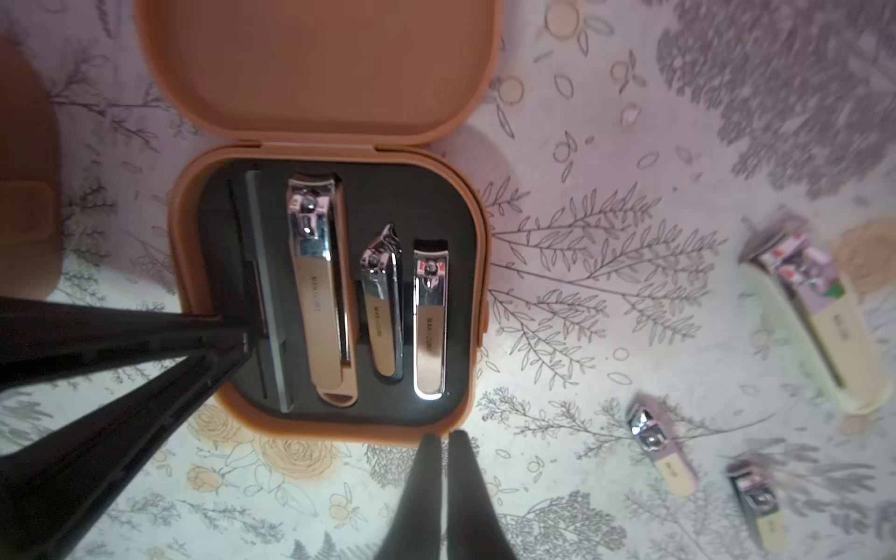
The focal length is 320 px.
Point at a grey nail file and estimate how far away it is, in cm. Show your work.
Pixel: (275, 331)
Opposite edges: (249, 172), (288, 411)
Span in pixels = √((288 - 249)² + (411 - 172)²) = 242 px
Actual span ≈ 8.8 cm
Depth = focal length · actual span / span in pixels = 320 · 8.8 / 242 = 11.6 cm
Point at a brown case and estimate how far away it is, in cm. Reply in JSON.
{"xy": [334, 80], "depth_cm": 10.0}
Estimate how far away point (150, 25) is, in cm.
9.3
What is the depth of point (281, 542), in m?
0.178
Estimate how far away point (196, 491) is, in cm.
16.9
